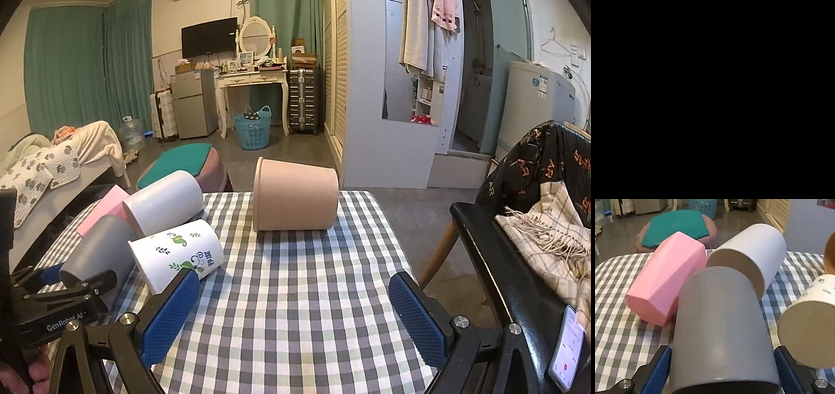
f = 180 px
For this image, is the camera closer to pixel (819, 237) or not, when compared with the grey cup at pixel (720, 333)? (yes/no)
No.
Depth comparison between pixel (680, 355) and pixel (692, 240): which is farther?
Checking pixel (680, 355) against pixel (692, 240), the farther from the camera turns out to be pixel (692, 240).
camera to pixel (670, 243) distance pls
Pixel (670, 243) appears at a camera distance of 186 mm.
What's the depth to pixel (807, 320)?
The camera is separated from pixel (807, 320) by 122 mm.
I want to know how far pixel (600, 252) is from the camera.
From the viewpoint of this photo, pixel (600, 252) is 1457 mm away.
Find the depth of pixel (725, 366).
The camera depth at pixel (725, 366) is 77 mm.
